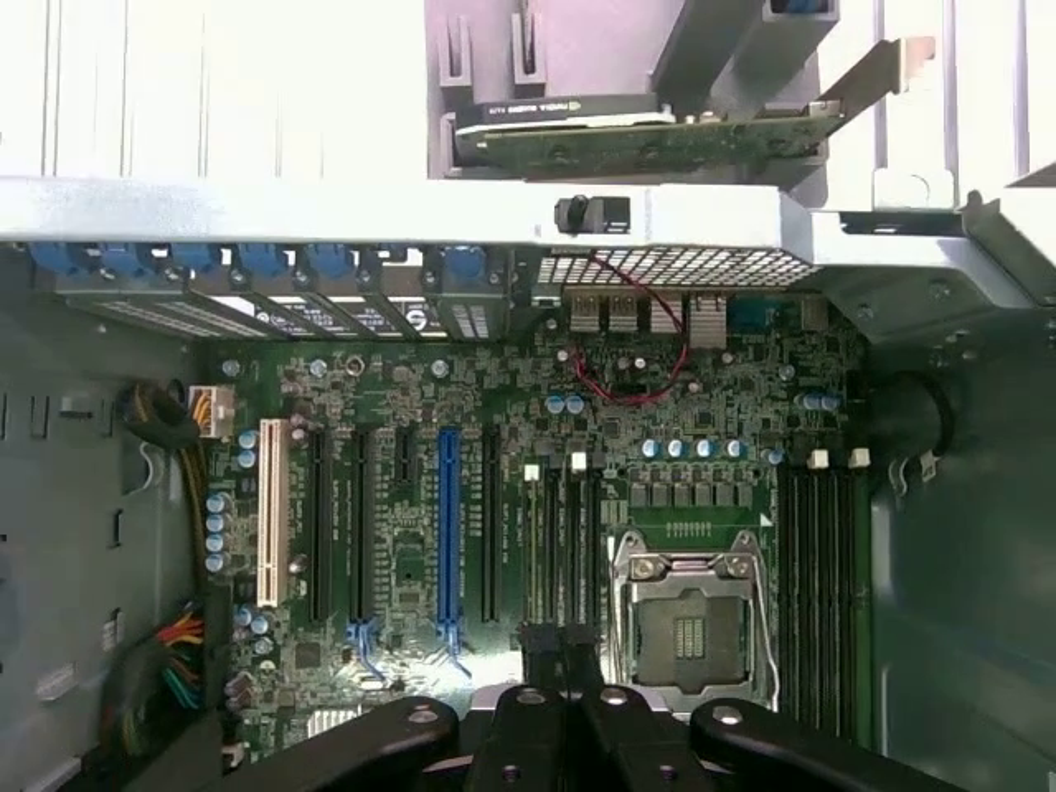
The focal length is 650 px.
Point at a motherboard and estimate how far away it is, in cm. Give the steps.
Position in the image: (426, 499)
Opposite edges: (207, 541), (860, 512)
Size in the image = sqrt((860 - 207)^2 + (541 - 512)^2) = 654 px
True size: about 31.3 cm
Depth = focal length * true size / size in the image = 650 * 31.3 / 654 = 31.1 cm
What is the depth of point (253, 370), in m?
0.312
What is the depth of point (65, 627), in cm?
22.1
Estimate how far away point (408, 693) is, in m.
0.313
